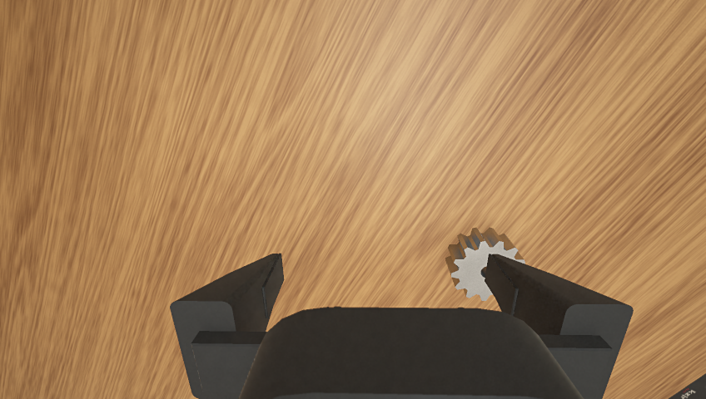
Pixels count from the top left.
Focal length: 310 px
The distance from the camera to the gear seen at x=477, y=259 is 21.7cm.
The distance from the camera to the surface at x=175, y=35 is 19.9cm.
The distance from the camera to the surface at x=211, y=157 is 22.8cm.
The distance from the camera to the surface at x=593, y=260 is 23.3cm.
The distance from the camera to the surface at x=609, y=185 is 21.2cm.
